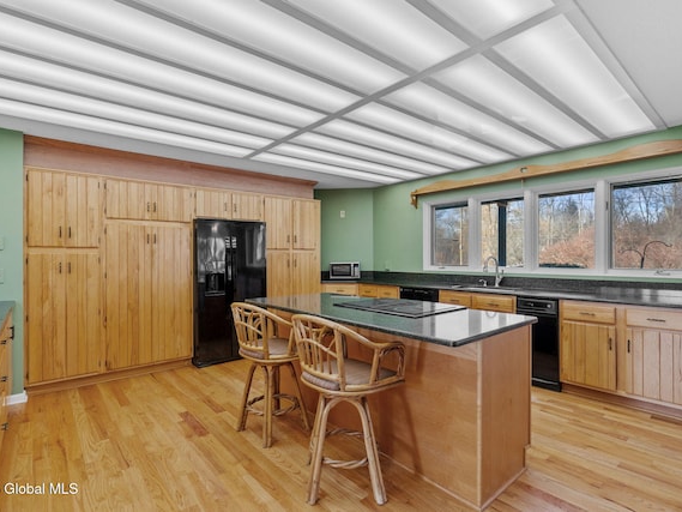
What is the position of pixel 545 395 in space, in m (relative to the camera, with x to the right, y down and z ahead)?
(1.89, 1.28, 3.42)

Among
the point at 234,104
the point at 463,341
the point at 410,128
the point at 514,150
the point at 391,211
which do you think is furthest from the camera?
the point at 391,211

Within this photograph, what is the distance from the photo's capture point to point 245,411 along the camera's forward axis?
2.69 meters

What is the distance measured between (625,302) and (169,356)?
14.8ft

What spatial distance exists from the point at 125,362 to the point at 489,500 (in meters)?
3.63

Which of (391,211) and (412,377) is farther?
(391,211)

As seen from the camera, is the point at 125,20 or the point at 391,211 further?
the point at 391,211

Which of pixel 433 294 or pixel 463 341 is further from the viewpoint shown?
pixel 433 294

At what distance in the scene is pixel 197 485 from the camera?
2057 millimetres

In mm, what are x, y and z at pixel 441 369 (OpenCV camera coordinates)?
(542, 613, 1994)

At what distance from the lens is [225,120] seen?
302 centimetres

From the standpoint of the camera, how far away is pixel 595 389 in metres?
3.27

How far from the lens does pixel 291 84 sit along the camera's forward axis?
243cm

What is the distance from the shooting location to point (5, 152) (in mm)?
3252

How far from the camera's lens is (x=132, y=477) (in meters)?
2.12

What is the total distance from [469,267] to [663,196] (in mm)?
2128

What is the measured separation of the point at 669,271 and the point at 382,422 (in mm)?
3107

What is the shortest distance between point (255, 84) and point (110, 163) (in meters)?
2.54

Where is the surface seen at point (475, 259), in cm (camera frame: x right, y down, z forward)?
(180, 5, 496)

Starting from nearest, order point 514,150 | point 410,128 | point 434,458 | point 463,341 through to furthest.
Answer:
point 463,341 → point 434,458 → point 410,128 → point 514,150

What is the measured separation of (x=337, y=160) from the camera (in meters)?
4.25

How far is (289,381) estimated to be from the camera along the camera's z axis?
3.16 metres

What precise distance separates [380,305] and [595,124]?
2494 millimetres
